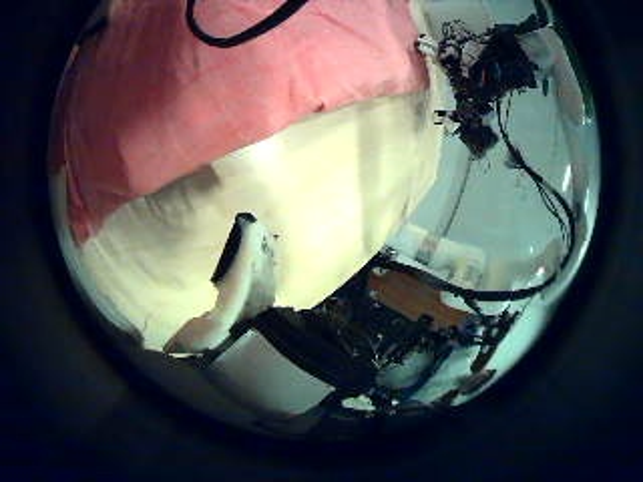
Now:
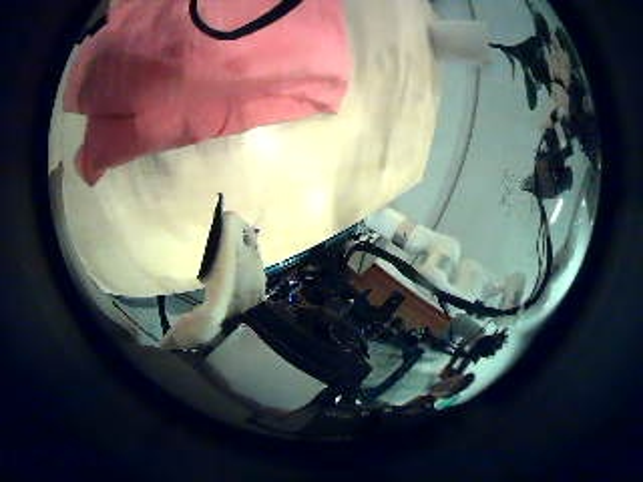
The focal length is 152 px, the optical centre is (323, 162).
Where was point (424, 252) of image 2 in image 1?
[451, 267]
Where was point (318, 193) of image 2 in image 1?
[333, 252]
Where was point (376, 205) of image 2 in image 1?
[396, 227]
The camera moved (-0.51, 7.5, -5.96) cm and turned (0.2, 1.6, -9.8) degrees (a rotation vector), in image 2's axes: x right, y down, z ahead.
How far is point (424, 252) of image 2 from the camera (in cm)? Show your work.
Same point in image 1: (451, 267)
Lens distortion: too large to triangulate
Depth ≈ 32.6 cm
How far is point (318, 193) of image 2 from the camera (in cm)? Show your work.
Same point in image 1: (333, 252)
Lens distortion: too large to triangulate
Depth ≈ 25.6 cm
